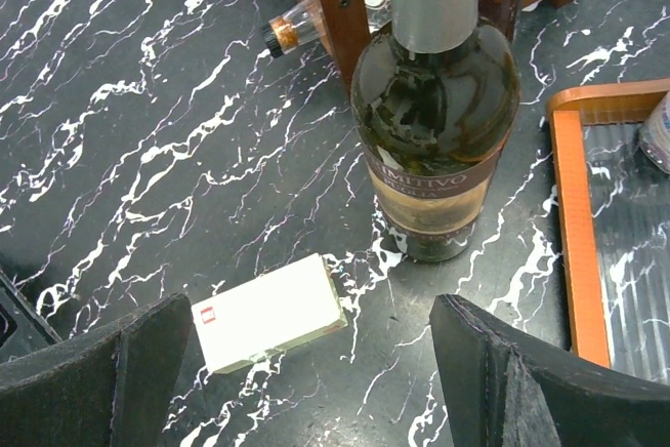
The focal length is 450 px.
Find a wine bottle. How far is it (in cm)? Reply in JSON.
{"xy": [434, 82], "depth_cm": 16.4}
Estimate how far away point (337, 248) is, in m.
0.38
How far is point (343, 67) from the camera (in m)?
0.35
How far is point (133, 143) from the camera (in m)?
0.45
